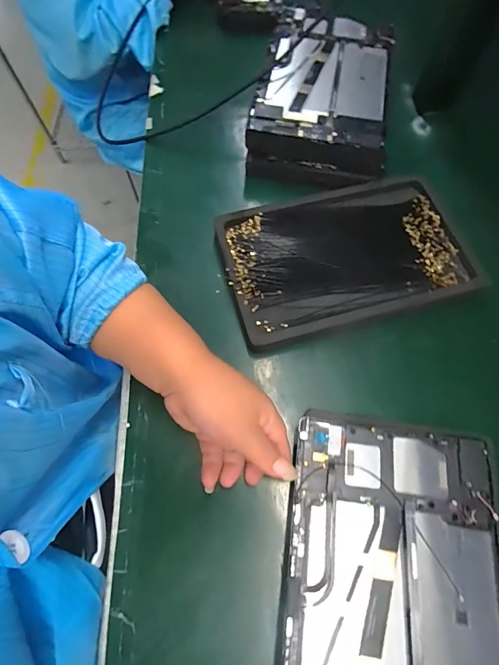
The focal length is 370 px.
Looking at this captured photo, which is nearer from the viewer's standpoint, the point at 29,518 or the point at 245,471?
the point at 29,518

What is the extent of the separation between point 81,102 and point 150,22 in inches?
9.57

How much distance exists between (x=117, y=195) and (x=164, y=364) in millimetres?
1436

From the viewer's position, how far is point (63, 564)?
0.25 meters

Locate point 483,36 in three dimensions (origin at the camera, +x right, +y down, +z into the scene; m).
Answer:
(0.259, -0.328, 0.415)

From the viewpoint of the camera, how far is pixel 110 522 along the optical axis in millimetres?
305

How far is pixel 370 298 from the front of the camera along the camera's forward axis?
371mm

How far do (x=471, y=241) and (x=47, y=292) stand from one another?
0.64 meters

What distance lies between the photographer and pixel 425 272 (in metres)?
0.38

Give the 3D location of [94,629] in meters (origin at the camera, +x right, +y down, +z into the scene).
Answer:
(-0.113, 0.218, 0.274)

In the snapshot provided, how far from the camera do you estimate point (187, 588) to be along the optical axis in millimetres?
289

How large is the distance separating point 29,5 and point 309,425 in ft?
2.42

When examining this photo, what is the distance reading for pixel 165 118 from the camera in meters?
0.49

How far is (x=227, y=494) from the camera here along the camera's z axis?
31.5cm

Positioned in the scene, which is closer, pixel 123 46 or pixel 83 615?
pixel 83 615

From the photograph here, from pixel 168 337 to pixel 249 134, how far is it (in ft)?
0.87

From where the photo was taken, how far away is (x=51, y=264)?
25.5cm

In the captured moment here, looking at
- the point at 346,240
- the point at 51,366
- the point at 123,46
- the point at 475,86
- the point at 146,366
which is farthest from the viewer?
the point at 123,46

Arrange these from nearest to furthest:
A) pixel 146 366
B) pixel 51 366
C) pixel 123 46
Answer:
pixel 51 366, pixel 146 366, pixel 123 46

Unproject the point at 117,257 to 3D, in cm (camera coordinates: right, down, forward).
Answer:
(-10.6, -6.0, 30.0)

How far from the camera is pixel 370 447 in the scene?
0.996 ft

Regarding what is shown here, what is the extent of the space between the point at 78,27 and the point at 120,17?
0.06 meters
